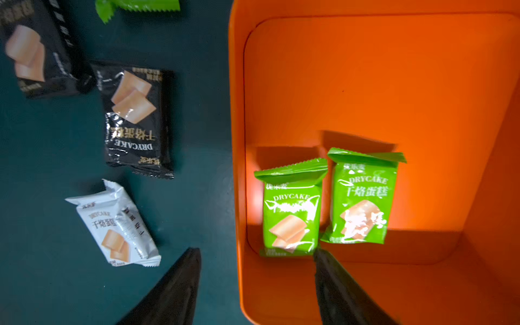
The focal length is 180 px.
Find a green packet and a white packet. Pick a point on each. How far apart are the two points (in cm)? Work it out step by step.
Green packet: at (293, 187), depth ≈ 13.2 cm
White packet: at (107, 210), depth ≈ 15.0 cm
Difference across the image ≈ 15.1 cm
Depth difference = 15.0 - 13.2 = 1.8 cm
Total distance = √(difference across the image² + depth difference²) = √(15.1² + 1.8²) = 15.2 cm
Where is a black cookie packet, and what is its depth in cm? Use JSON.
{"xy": [51, 69], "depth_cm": 12.3}
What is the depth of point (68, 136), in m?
0.153
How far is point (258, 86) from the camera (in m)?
0.131
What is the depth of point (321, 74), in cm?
12.5
